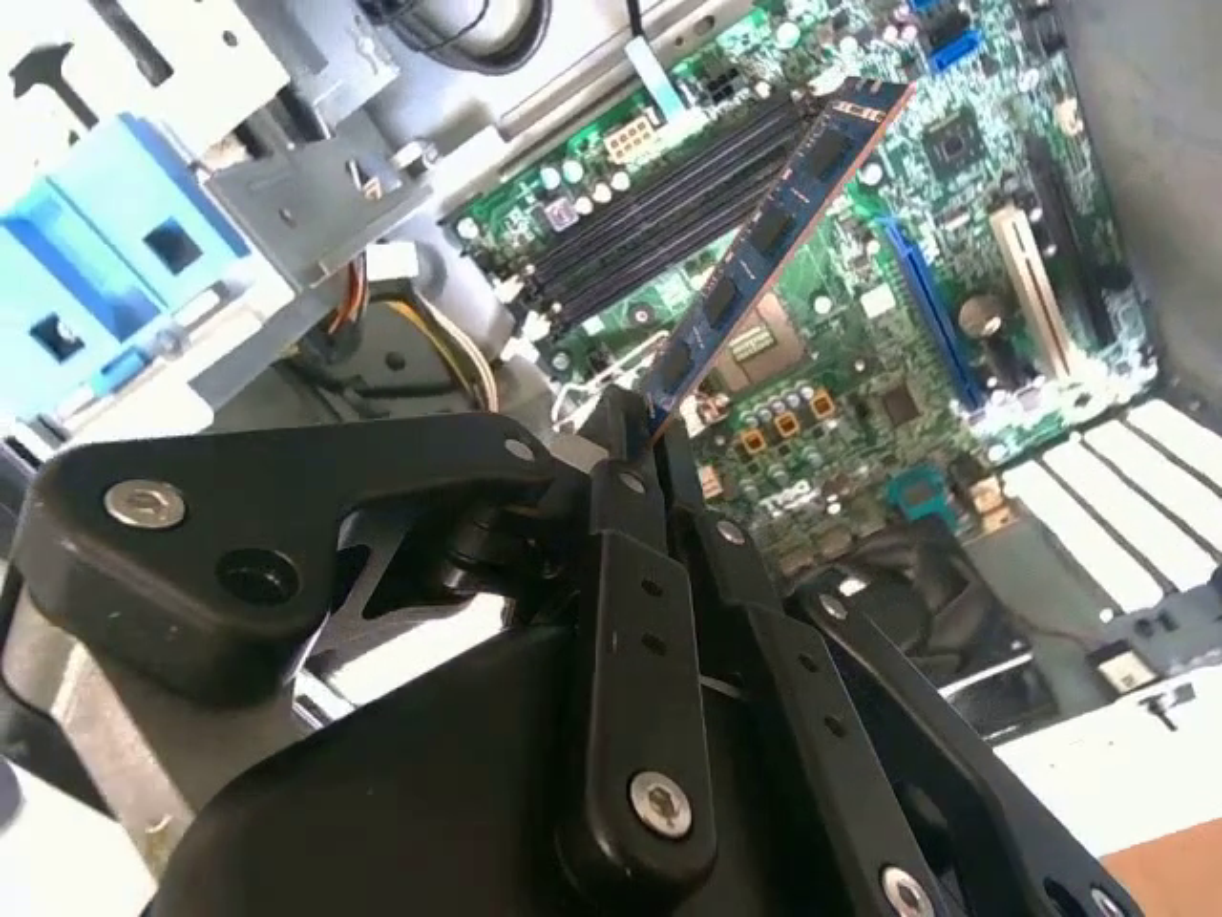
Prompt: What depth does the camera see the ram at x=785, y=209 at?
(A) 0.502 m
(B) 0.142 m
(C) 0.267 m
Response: B

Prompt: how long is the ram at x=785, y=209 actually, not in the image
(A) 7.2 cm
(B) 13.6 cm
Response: A

